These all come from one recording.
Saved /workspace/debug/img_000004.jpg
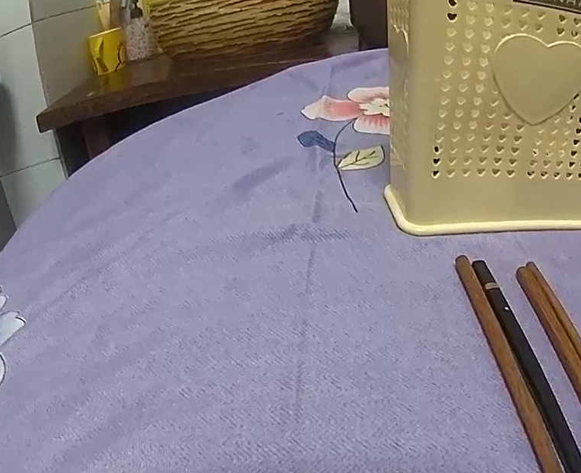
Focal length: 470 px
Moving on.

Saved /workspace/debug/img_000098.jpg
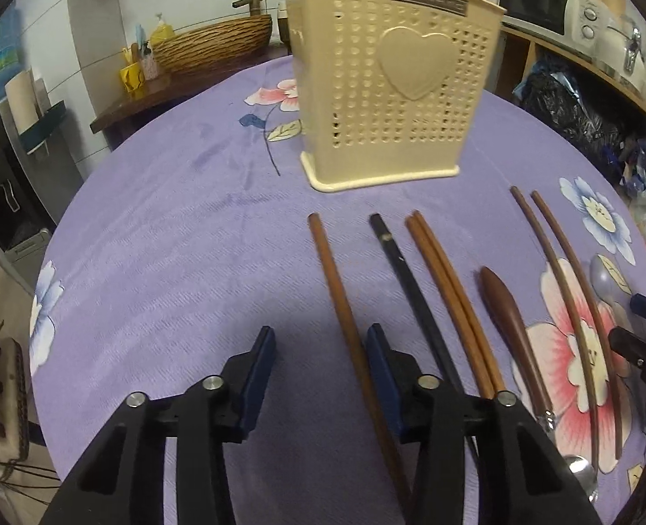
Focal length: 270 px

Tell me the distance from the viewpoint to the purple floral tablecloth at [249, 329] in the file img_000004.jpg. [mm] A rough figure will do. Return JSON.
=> {"value_mm": 205}
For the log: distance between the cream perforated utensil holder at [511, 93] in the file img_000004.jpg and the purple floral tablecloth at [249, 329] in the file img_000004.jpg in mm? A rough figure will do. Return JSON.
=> {"value_mm": 171}
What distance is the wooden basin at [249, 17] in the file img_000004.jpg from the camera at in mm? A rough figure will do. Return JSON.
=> {"value_mm": 763}
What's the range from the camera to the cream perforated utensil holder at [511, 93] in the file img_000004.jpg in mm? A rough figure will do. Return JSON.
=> {"value_mm": 210}
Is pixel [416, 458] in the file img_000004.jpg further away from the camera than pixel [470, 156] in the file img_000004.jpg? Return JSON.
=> {"value": false}
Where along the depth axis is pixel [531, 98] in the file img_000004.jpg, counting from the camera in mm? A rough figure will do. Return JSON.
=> {"value_mm": 210}
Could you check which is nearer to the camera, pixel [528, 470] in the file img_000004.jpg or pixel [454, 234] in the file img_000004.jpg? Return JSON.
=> {"value": "pixel [528, 470] in the file img_000004.jpg"}
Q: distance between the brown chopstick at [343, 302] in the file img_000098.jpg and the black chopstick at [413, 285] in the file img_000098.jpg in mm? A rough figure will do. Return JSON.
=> {"value_mm": 39}
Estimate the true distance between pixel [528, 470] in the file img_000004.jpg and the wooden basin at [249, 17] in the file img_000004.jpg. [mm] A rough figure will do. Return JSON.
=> {"value_mm": 806}
